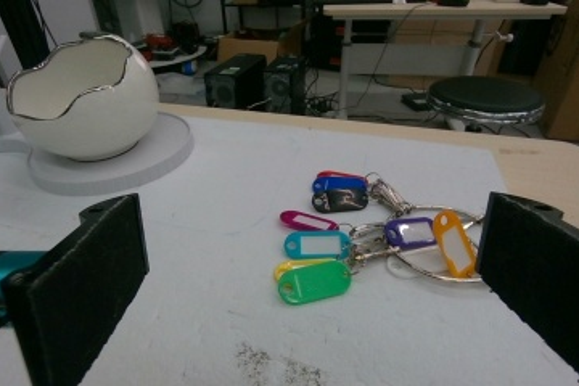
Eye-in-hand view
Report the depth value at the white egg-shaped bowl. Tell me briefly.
Approximately 284 mm.
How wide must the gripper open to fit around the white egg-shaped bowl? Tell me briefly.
Around 124 mm across.
